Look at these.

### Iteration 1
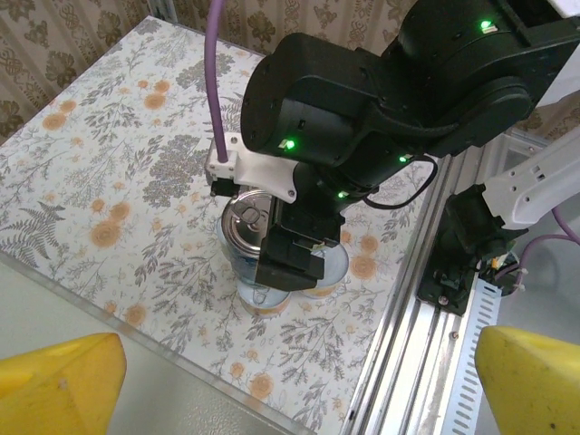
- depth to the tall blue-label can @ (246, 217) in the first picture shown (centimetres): 36.7

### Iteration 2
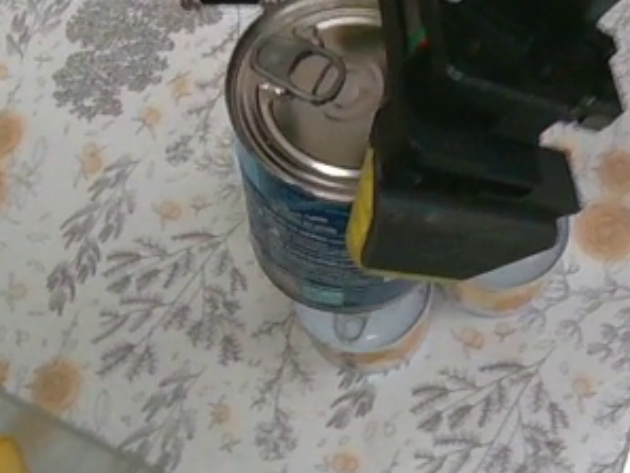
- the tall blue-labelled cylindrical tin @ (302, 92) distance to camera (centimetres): 26.9
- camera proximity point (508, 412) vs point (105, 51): point (508, 412)

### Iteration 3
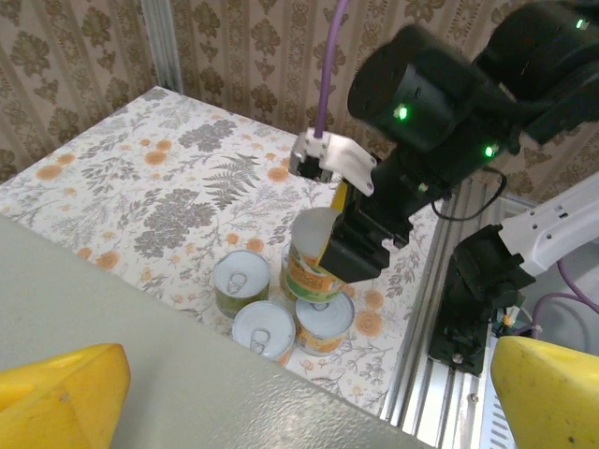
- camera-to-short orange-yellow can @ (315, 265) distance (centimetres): 34.2
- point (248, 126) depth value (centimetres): 79.5
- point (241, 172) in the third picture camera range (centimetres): 69.7

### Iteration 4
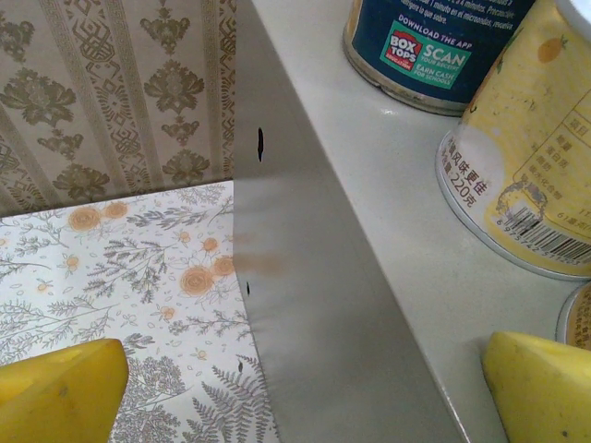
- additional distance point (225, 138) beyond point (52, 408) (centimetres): 44.8

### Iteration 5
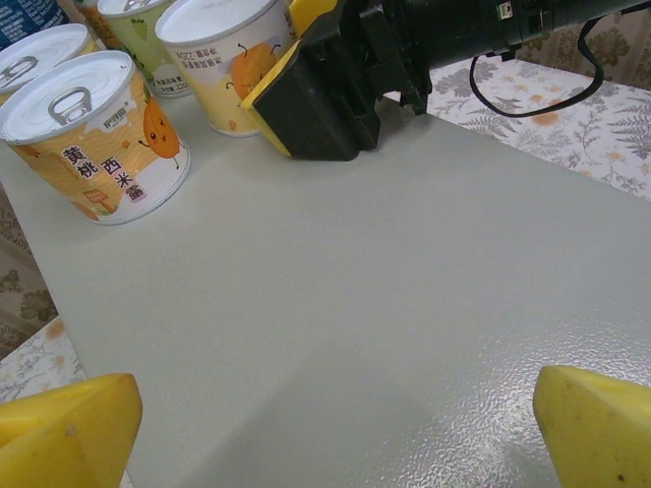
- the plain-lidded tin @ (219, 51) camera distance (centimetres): 20.0
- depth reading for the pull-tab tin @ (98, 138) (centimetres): 18.7
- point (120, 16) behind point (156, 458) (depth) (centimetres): 10.9
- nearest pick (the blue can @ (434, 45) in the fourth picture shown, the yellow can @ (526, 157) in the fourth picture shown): yellow can
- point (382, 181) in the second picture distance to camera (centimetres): 22.1
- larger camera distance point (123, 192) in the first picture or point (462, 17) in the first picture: point (123, 192) in the first picture
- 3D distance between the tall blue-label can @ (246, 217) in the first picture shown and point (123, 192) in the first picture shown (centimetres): 31.8
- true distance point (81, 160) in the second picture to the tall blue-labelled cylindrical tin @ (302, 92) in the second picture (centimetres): 31.8
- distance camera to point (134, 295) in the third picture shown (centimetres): 13.1
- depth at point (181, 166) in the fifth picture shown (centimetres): 23.1
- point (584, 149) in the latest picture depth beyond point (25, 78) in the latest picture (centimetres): 38.9
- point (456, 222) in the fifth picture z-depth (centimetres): 16.9
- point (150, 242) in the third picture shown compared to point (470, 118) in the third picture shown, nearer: point (470, 118) in the third picture shown
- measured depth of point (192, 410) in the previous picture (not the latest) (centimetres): 38.0
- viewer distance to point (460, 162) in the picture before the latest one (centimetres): 11.9
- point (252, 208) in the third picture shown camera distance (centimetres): 63.9
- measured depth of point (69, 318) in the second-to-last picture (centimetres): 41.3
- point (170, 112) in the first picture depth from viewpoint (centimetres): 66.6
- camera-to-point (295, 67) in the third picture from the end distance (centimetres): 74.9
